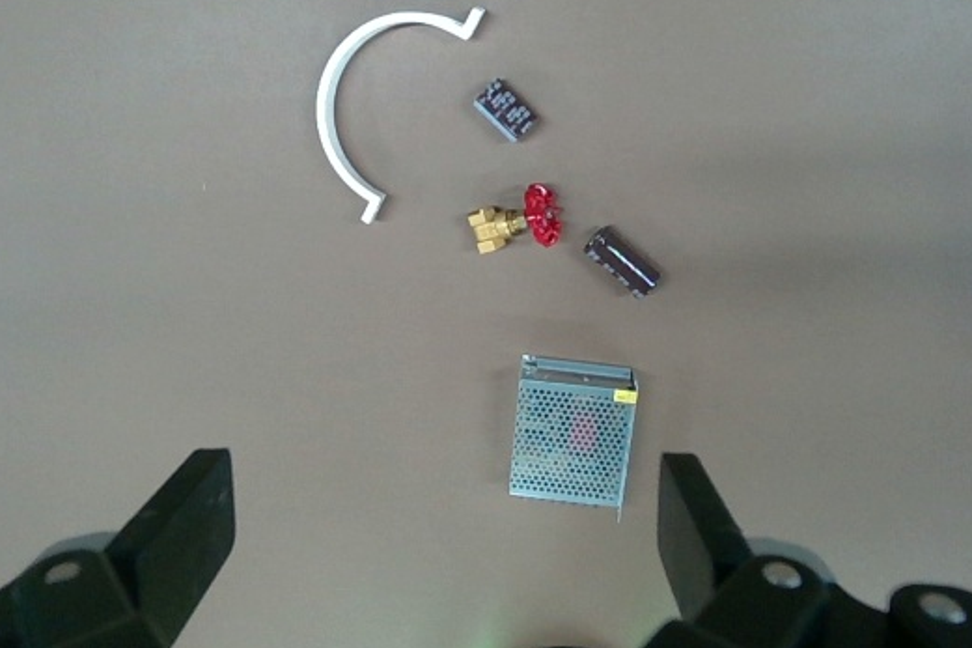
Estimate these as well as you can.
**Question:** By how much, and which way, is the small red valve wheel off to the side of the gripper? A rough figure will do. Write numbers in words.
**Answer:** fifty millimetres to the right

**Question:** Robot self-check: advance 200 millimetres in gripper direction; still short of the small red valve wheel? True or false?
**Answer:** true

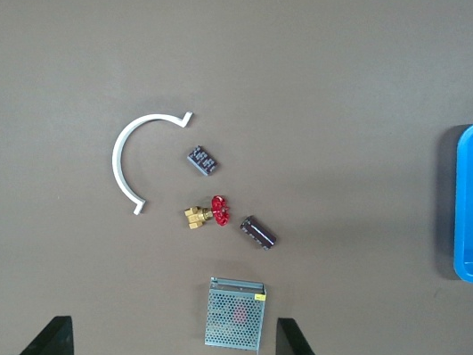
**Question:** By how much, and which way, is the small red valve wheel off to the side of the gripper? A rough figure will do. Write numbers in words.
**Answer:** fifty millimetres to the right

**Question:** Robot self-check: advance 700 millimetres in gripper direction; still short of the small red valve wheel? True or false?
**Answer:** false

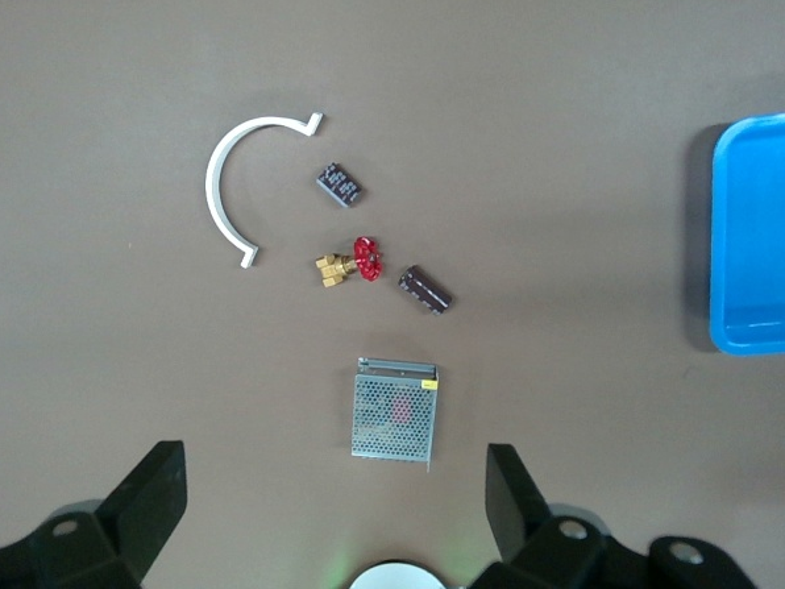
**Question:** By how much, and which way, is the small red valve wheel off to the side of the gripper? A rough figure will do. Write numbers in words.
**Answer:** ten millimetres to the right

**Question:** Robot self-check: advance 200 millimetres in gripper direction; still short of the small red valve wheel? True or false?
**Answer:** true

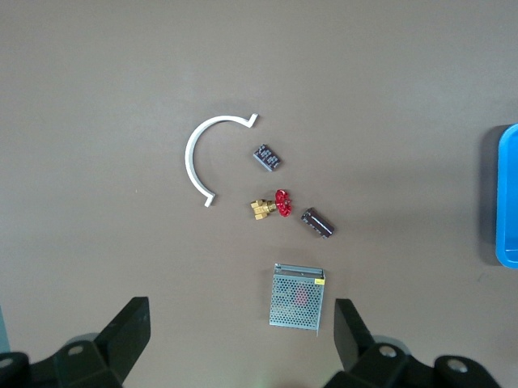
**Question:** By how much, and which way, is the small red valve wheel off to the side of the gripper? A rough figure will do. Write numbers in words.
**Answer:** fifty millimetres to the right

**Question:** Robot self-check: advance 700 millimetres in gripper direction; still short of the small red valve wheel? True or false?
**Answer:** false

